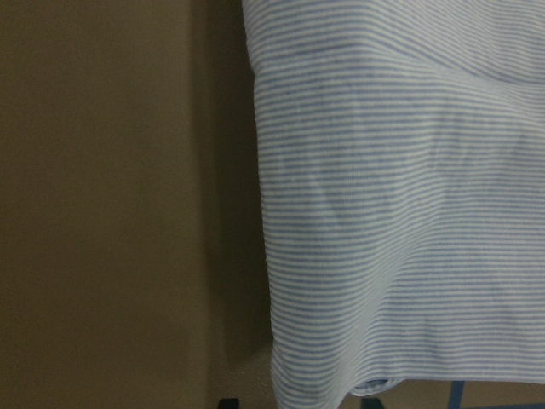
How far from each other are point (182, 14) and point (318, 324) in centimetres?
12.8

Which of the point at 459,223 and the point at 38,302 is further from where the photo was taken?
the point at 459,223

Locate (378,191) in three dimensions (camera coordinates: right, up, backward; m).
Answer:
(0.035, 0.005, -0.132)

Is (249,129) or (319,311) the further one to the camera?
(249,129)

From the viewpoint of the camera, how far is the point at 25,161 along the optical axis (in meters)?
0.139

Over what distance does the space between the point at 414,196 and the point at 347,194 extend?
0.099ft

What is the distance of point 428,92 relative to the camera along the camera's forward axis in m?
0.137

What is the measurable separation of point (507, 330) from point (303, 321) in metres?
0.100

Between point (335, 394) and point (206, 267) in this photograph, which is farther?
point (206, 267)

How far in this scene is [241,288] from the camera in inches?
6.79

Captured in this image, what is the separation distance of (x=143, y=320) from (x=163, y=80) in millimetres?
95

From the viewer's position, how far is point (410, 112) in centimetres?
13.3

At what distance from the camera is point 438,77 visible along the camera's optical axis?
5.59 inches

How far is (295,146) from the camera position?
0.132 metres

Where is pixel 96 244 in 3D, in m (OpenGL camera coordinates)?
(-0.067, -0.014, -0.150)

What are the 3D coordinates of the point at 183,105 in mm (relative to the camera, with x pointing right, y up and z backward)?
(-36, 40, -158)

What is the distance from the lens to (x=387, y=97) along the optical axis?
0.426 ft

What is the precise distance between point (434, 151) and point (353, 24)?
5.4 centimetres

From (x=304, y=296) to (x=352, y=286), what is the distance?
0.017 m

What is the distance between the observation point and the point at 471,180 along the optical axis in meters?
0.162

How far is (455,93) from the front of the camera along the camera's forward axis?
0.144m
